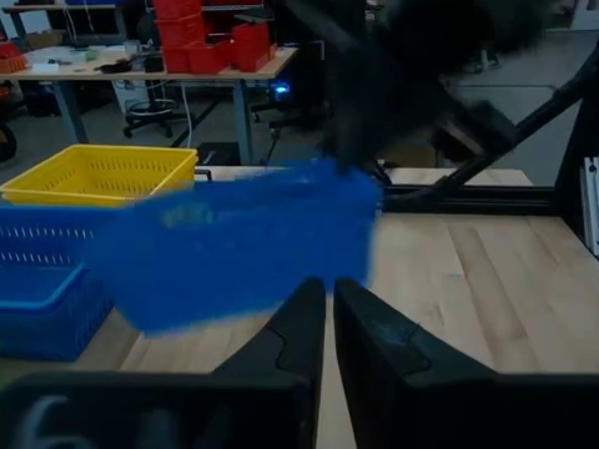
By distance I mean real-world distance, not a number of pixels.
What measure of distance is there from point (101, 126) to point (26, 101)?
0.77 metres

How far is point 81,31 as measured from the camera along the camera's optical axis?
13.169 feet

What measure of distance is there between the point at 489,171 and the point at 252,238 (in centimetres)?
80.0

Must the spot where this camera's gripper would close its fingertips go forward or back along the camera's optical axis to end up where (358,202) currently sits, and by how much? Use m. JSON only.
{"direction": "forward", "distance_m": 0.081}

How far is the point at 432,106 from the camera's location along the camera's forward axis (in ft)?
0.85

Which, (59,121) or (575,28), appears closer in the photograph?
(59,121)

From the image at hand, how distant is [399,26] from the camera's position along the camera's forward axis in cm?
24.6

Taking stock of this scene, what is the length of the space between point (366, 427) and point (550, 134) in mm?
3611

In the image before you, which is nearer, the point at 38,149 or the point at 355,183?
the point at 355,183

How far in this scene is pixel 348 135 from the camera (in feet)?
0.82

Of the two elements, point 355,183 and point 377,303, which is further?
point 355,183

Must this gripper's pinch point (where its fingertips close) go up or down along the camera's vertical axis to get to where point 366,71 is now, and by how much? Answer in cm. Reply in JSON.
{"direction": "up", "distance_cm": 11.4}

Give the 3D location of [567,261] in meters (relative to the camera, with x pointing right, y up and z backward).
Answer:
(0.396, -0.055, -0.594)

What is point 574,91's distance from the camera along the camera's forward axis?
591 mm

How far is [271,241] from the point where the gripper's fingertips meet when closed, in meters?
0.08

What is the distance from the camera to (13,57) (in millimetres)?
2396

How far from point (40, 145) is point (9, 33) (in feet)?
6.46

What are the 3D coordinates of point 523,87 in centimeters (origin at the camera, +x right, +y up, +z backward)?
(234.0, 142.6, -420.9)

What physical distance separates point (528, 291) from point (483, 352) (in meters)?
0.14

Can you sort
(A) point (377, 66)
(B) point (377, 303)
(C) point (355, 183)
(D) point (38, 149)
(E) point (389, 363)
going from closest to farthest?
(E) point (389, 363), (B) point (377, 303), (C) point (355, 183), (A) point (377, 66), (D) point (38, 149)

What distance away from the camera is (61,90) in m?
2.58

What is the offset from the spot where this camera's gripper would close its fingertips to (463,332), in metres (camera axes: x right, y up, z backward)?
(0.187, -0.110, -0.373)

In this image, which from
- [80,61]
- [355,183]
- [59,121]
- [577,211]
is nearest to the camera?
[355,183]

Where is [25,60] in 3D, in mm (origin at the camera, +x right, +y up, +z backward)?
(-1683, 1008, -2456)

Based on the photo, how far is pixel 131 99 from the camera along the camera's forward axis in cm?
368.2

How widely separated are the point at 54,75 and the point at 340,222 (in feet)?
8.67

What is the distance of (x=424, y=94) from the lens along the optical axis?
0.26 m
